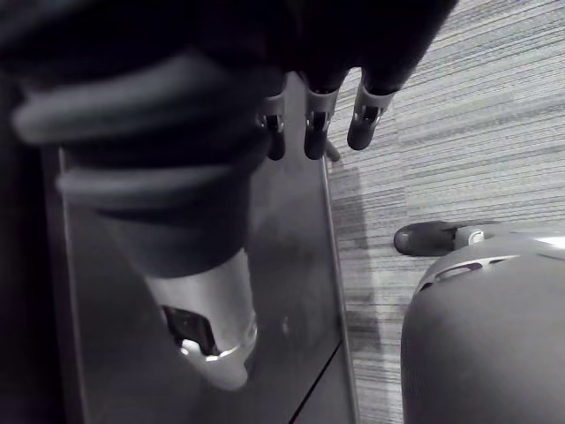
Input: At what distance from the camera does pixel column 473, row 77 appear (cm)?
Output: Approximately 56.9cm.
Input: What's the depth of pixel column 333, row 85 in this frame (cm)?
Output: Approximately 8.2cm.
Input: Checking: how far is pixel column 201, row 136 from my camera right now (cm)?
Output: Approximately 5.3cm.
